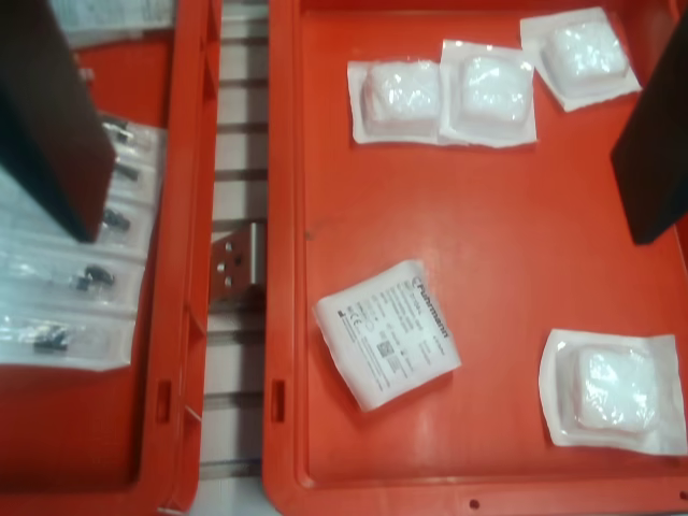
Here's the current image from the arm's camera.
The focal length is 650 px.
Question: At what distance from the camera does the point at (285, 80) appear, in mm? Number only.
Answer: 406

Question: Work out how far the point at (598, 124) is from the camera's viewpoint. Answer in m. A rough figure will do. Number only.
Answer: 0.49

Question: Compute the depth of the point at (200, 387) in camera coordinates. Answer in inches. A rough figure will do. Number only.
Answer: 15

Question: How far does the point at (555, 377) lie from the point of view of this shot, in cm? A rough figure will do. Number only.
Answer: 40

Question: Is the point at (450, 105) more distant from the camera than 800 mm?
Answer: No

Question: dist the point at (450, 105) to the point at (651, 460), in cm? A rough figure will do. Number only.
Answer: 26

